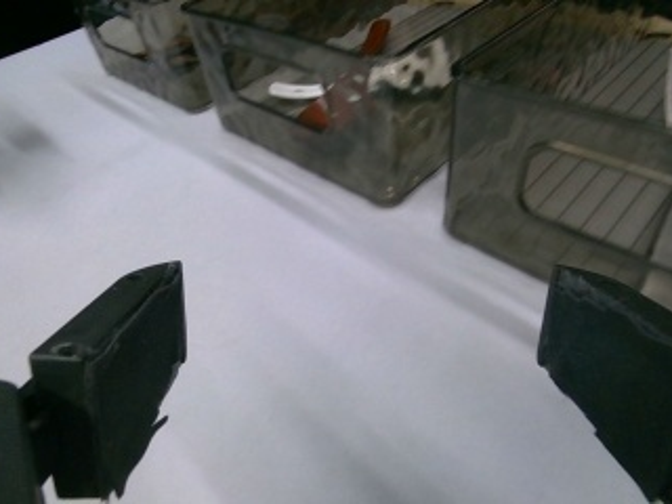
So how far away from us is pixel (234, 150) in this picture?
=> It's roughly 0.282 meters from the lens.
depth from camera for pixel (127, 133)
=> It's roughly 0.316 meters from the lens.
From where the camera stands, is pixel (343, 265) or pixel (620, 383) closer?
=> The closer one is pixel (620, 383).
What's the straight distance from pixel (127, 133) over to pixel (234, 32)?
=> It comes to 0.134 meters.
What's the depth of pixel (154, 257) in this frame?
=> About 0.224 meters from the camera.
